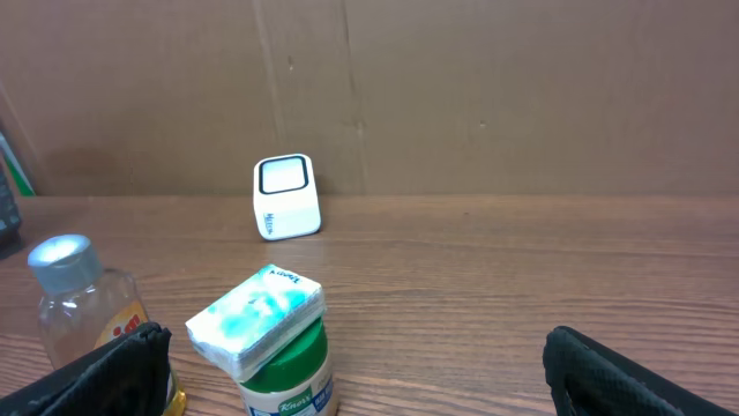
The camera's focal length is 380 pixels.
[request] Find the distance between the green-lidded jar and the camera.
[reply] 23.4 centimeters.
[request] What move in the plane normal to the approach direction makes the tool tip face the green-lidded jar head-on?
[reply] 4.9 centimeters to the left; 13.1 centimeters down.
